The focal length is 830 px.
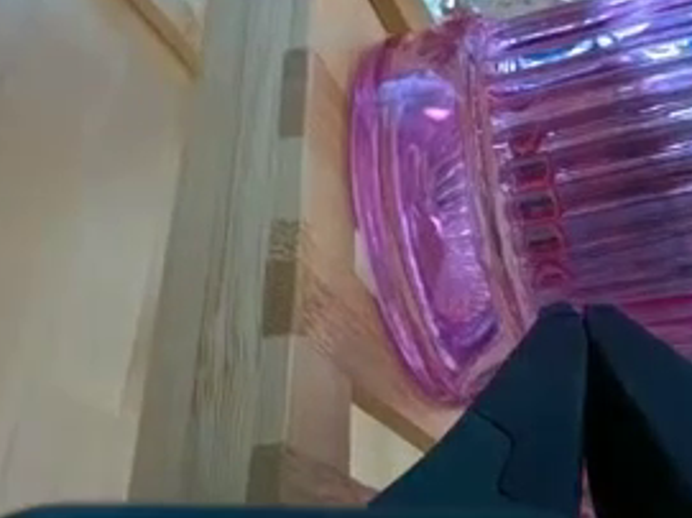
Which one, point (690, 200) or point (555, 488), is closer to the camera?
point (555, 488)

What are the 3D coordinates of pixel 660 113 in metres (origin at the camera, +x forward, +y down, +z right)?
(0.136, -0.025, 0.055)

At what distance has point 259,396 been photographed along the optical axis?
4.57 inches

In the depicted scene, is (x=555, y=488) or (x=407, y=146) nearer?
(x=555, y=488)

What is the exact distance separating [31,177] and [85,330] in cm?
5.8

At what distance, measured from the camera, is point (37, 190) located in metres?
0.31

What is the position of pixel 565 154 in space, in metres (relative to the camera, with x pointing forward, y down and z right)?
(0.139, -0.018, 0.038)

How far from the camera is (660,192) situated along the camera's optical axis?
0.445 ft

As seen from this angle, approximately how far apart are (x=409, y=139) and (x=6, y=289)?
7.59 inches

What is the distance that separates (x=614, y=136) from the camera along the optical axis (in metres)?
0.14

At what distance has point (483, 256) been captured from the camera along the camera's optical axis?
5.61 inches

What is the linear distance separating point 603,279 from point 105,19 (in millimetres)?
288

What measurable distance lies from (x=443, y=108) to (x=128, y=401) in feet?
0.76

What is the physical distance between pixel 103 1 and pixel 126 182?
0.08 meters

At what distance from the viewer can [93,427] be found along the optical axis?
0.32 m

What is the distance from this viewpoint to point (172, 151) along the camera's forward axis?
39.5 cm

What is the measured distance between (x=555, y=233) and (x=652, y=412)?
72mm

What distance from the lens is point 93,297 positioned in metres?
0.33

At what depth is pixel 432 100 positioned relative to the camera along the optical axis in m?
0.15

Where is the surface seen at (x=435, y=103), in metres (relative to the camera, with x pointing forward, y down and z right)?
(0.146, -0.028, 0.016)
